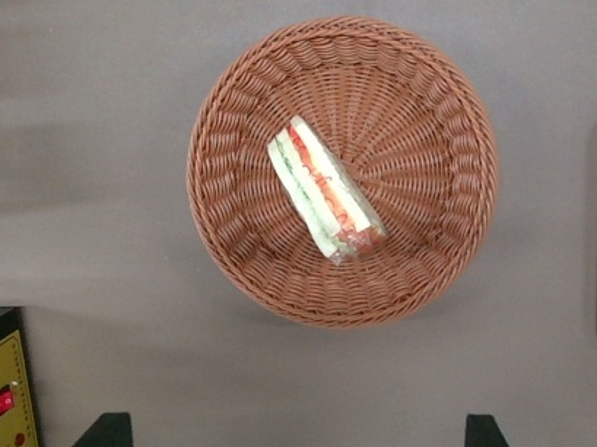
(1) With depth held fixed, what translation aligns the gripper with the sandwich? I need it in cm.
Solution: 1.2 cm right, 1.5 cm up.
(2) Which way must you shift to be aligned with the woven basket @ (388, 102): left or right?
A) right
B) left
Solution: A)
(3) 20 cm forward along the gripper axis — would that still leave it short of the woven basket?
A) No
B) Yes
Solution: B)
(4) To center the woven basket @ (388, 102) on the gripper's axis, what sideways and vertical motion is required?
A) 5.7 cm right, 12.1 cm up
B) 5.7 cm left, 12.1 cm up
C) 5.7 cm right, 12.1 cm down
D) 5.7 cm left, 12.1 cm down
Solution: A)
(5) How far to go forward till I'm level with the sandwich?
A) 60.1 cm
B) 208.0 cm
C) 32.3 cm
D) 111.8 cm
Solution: C)
